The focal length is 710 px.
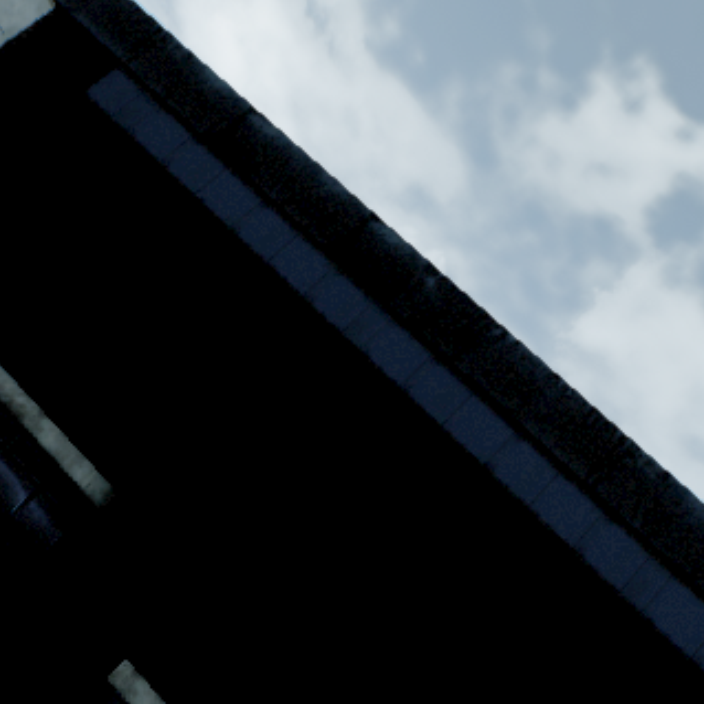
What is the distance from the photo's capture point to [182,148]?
6.31 m

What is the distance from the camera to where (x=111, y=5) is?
27.8ft

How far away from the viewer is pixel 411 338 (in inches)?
228

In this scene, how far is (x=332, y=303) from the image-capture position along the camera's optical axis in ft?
19.3

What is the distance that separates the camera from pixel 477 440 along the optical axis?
5.54 meters

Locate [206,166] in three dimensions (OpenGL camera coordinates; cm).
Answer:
(-128, 160, -626)

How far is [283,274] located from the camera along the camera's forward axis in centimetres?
594

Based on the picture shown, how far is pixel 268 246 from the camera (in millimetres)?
6025

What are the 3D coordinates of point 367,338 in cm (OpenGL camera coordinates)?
(12, 8, -579)

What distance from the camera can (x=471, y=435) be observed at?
18.2 feet

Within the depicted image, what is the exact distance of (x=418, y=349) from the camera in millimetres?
5774
